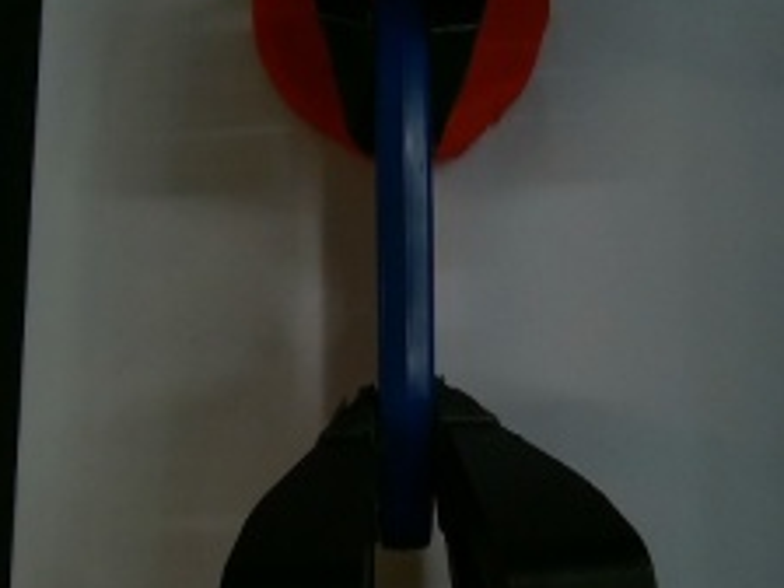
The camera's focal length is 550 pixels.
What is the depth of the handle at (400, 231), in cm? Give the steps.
True span: about 1.2 cm
Opposite edges: (379, 231), (432, 231)
Span in pixels = 432 - 379 = 53 px
Distance from the camera = focal length * true span / span in pixels = 550 * 1.2 / 53 = 12.5 cm
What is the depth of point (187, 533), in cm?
16.2
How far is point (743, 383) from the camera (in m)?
0.159
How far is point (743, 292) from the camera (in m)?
0.163
